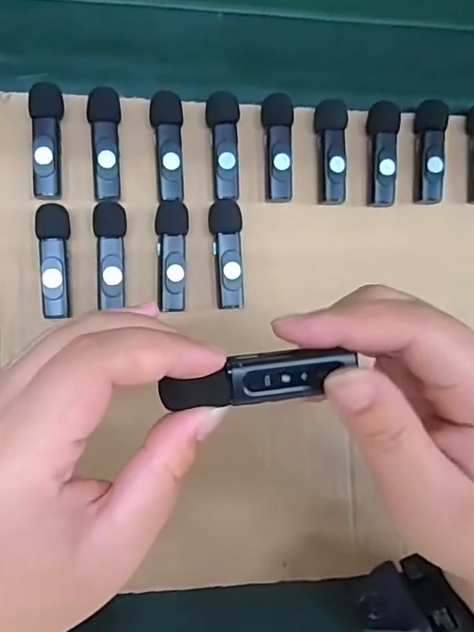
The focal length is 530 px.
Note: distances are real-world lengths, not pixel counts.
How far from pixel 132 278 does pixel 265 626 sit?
227mm

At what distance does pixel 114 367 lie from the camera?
144mm

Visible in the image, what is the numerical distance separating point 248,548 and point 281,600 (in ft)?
0.12

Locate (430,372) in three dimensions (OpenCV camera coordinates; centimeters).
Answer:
(5.8, 1.7, 17.4)

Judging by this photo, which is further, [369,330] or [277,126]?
[277,126]

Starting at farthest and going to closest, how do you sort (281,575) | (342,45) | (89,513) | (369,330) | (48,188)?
(342,45)
(281,575)
(48,188)
(369,330)
(89,513)

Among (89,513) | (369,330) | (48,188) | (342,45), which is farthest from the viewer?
(342,45)

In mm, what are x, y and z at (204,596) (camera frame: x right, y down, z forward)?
(-20, 169, 319)

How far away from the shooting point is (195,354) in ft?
0.52

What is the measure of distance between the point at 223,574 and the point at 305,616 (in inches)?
2.24

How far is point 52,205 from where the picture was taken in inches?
11.67

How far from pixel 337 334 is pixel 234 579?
21.5 centimetres

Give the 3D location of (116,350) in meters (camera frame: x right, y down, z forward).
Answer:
(-0.034, 0.009, 0.146)

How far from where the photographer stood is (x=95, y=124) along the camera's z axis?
0.30m

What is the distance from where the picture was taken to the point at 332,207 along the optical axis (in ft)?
1.17

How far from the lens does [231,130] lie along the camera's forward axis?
0.33m

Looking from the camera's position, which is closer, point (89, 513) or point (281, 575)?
point (89, 513)

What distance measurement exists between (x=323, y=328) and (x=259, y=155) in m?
0.20

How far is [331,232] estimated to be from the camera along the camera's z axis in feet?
1.18

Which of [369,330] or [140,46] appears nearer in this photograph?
[369,330]

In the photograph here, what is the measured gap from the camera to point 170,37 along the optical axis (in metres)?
0.34

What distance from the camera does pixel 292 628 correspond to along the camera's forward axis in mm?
330

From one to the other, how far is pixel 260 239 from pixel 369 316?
17.8cm
